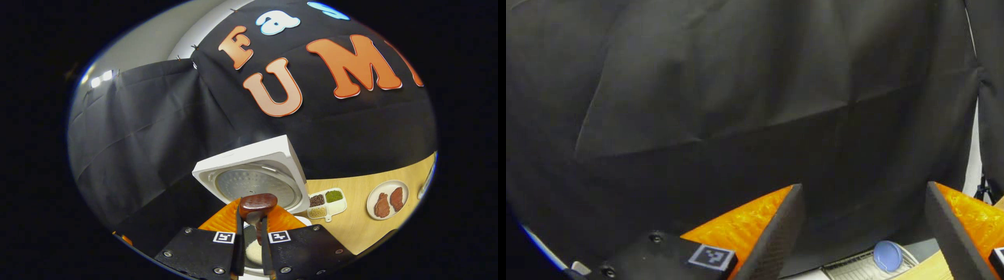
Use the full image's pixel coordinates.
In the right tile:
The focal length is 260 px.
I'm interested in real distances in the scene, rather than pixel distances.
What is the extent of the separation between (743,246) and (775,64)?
0.47 metres

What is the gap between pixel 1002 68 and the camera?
0.60 metres

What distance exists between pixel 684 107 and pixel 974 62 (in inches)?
41.59

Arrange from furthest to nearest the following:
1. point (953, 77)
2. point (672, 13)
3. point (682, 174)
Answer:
point (953, 77)
point (682, 174)
point (672, 13)

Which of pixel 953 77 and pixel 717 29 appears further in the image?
pixel 953 77

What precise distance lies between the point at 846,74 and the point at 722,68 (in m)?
0.30

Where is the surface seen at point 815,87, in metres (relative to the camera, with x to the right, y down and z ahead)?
(0.135, -0.134, 0.561)

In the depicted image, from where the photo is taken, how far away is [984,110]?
0.76 m

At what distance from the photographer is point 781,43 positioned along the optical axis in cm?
50.4

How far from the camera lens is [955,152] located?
2.753ft

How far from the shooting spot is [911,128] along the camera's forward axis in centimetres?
73.4

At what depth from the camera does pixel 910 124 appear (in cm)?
72.5

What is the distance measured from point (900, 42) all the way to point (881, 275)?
4.521 ft

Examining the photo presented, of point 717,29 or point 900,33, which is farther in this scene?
point 900,33

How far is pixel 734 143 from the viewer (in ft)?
1.81

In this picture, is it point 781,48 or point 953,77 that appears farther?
point 953,77

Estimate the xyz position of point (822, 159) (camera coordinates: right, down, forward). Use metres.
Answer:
(0.170, 0.059, 0.650)

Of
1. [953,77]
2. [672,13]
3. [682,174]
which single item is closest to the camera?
[672,13]

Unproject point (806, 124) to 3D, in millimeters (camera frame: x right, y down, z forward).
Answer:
(118, -41, 584)

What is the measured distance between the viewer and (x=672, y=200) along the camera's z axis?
569 millimetres

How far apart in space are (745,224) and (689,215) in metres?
0.53

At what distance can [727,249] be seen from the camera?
0.320ft

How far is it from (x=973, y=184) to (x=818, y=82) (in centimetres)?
108.7
